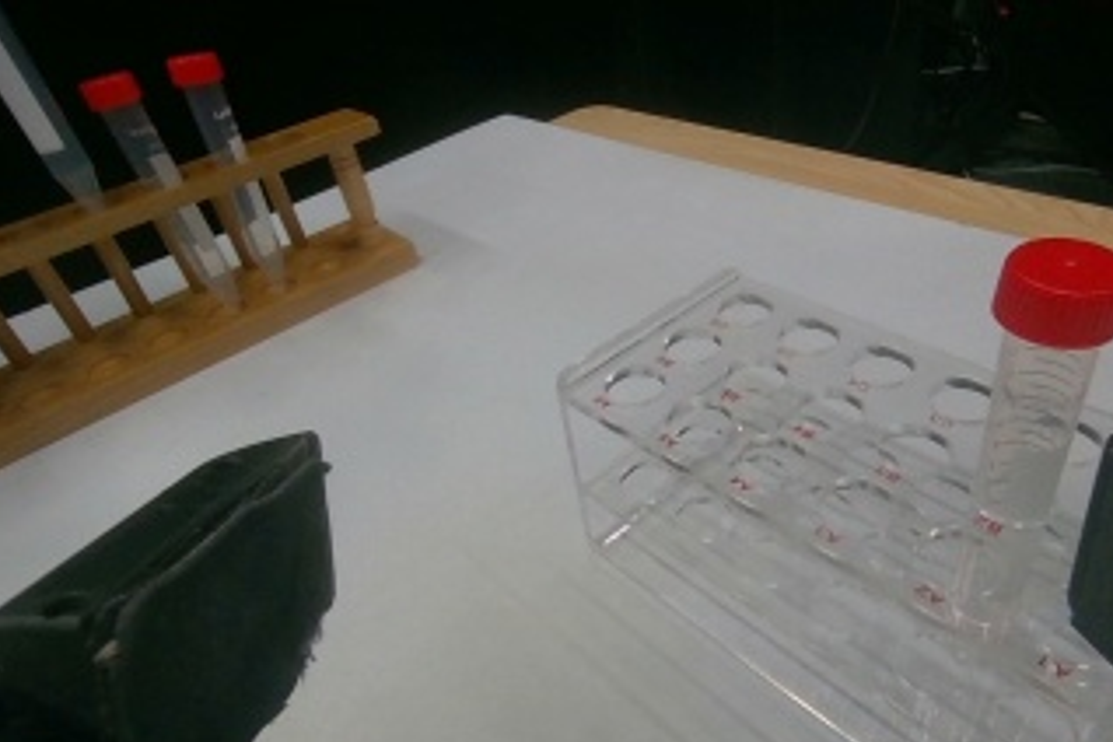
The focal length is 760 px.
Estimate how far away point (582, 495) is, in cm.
24.3
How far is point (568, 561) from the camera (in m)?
0.259
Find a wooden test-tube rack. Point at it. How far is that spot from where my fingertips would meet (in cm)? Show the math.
Where the fingertips would meet: at (682, 463), depth ≈ 11.2 cm
Wooden test-tube rack: at (1, 411), depth ≈ 34.8 cm
Forward = object depth − fingertip depth = 34.8 − 11.2 = 23.6 cm
Right of the fingertips ≈ -29.5 cm
Down from the fingertips ≈ -1.0 cm
Total distance = √(forward² + right² + down²) = √(23.6² + (-29.5)² + (-1.0)²) = 37.8 cm
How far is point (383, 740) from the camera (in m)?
0.217
